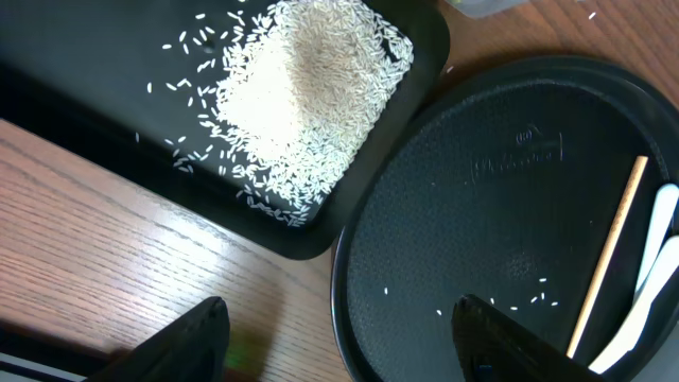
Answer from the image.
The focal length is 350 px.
How would the gripper need to translate, in its own coordinates, for its tips to touch the black rectangular tray seen at column 64, row 96, in cm? Use a full sentence. -> The arm brings its fingertips to the black rectangular tray seen at column 64, row 96 by translating the gripper 17.9 cm to the left, 3.1 cm up and 15.3 cm forward.
